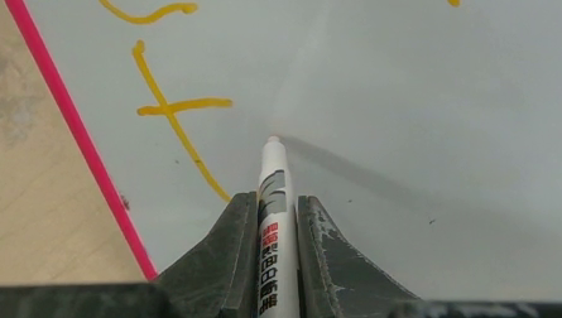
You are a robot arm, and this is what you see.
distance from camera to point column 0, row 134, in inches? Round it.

15 inches

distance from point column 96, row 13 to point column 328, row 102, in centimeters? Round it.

8 centimeters

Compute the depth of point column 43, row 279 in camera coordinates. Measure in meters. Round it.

0.35 meters

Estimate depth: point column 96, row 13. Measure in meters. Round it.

0.16 meters

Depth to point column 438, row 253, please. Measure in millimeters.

212 millimeters

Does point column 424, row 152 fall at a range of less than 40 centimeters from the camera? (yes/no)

yes

